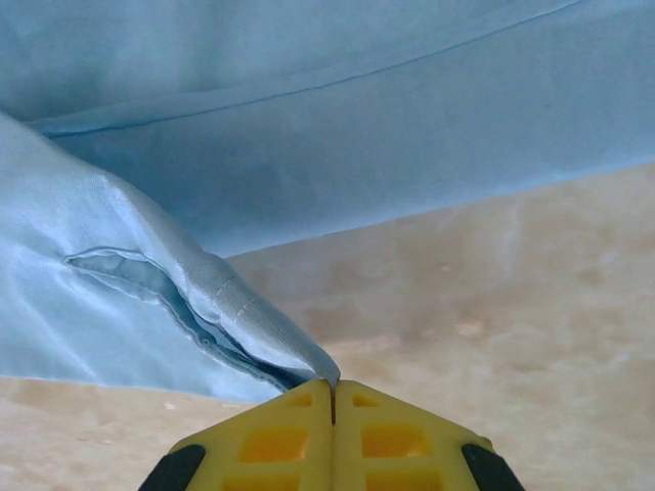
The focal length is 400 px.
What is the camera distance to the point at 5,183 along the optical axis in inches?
7.19

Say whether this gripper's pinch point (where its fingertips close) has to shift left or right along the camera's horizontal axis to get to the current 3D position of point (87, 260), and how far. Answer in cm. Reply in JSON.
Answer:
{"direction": "left", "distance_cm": 11.1}

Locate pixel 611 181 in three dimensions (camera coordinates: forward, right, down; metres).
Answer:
(0.208, 0.148, -0.036)

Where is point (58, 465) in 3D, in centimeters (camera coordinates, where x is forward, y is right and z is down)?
(27.7, -18.7, 15.0)

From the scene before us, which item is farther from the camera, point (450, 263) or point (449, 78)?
point (450, 263)

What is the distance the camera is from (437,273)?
0.743ft

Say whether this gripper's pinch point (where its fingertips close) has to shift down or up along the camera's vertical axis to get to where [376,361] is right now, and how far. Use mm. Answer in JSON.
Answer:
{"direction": "down", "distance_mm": 32}

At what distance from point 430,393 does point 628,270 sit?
0.429ft

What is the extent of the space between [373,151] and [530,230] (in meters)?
0.096

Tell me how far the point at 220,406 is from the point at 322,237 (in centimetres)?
13.0

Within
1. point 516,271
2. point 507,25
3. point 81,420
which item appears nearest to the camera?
point 507,25

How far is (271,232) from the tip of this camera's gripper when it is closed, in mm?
135

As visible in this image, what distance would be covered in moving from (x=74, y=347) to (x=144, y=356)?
4.4cm

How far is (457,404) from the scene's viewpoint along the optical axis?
0.246 metres

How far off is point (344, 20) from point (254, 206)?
0.103m

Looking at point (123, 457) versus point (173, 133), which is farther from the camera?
point (123, 457)

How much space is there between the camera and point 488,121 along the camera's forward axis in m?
0.200

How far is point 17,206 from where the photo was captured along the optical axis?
0.184 m

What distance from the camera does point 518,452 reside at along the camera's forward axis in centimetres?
25.2

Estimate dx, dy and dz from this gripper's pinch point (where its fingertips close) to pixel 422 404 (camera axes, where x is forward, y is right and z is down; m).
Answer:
(0.154, 0.058, 0.060)

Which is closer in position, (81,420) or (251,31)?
(251,31)

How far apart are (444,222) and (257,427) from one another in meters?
0.173

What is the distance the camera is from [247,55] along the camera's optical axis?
20.4cm

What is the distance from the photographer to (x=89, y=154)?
210 mm

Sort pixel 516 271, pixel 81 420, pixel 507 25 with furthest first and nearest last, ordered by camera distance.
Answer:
pixel 81 420, pixel 516 271, pixel 507 25

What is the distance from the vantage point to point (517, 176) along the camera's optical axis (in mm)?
206

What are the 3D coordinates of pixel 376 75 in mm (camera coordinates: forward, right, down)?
(199, 24, -87)
